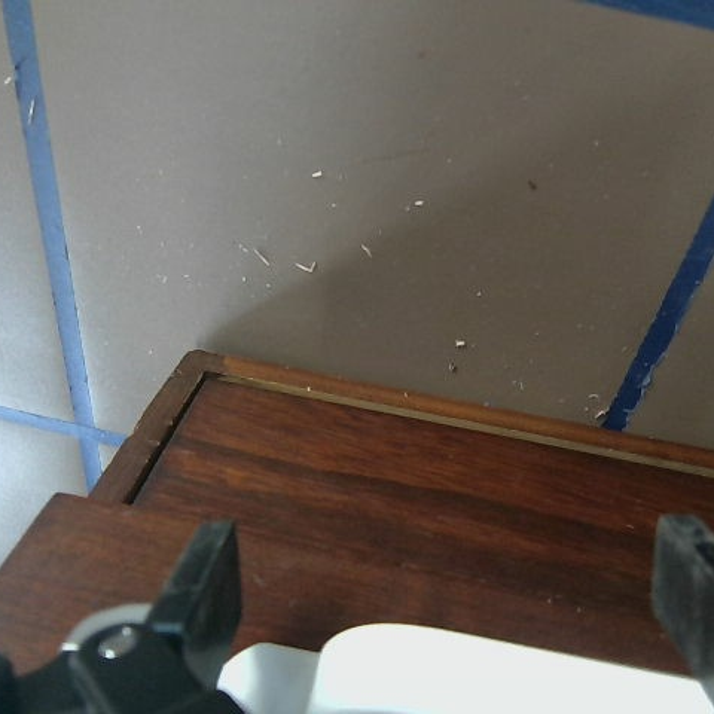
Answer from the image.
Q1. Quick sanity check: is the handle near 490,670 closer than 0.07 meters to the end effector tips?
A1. yes

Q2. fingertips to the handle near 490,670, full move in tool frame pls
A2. right by 0.012 meters, then down by 0.044 meters, then forward by 0.008 meters

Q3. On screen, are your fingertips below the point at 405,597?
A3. no

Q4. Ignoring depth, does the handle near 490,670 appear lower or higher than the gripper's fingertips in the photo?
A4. lower

